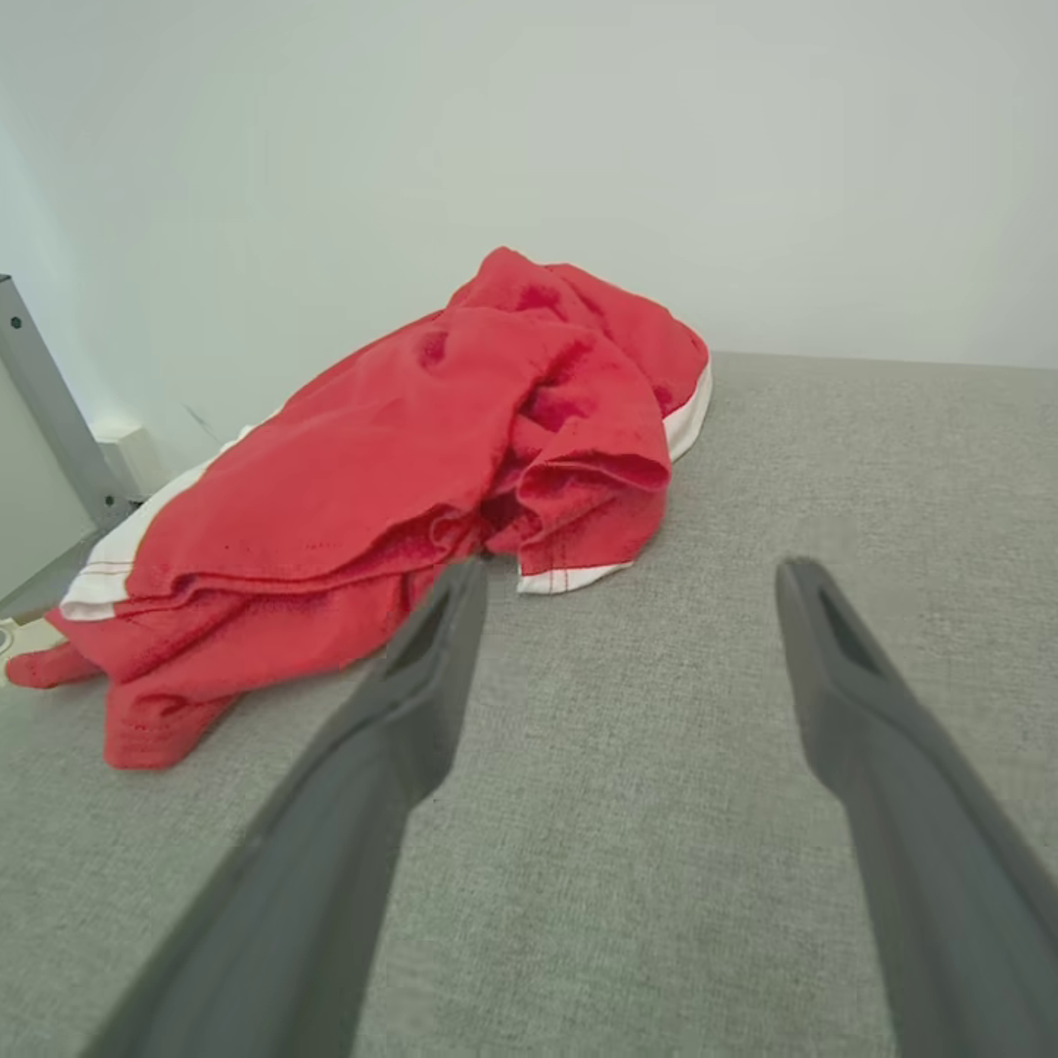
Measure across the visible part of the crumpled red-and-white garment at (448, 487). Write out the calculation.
True size: about 30.3 cm
Opposite edges: (104, 731), (683, 322)
Size in pixels = sqrt((683 - 104)^2 + (731 - 322)^2) = 709 px
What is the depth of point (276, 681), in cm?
23.8
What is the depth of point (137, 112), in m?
0.673
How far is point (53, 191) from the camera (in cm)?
75.1
